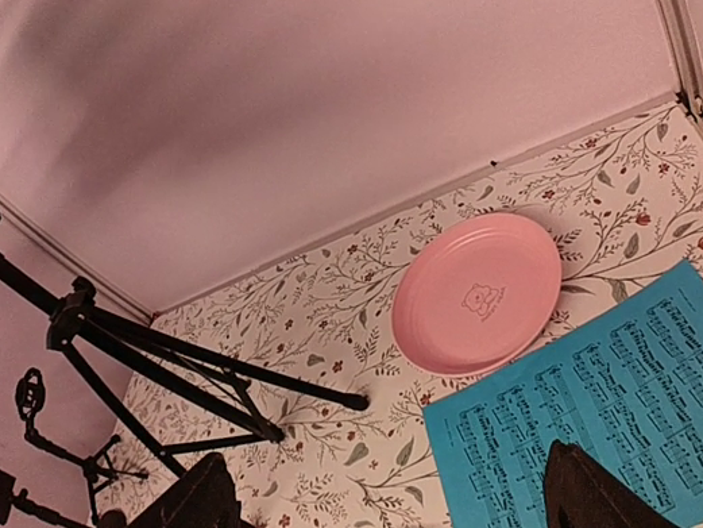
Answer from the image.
Would the blue page located at (660,386) get closer to the centre if the camera's view shifted right?
A: no
B: yes
=> B
As a shutter curtain closes across the frame starting from the right, which is hidden last, the blue page located at (660,386) or the tripod located at (120,338)?
A: the tripod
B: the blue page
=> A
Drag the pink dish located at (478,295) horizontally toward the nearest side edge of the frame. Which of its sides is at the back, right or left?
A: left
B: right
=> A
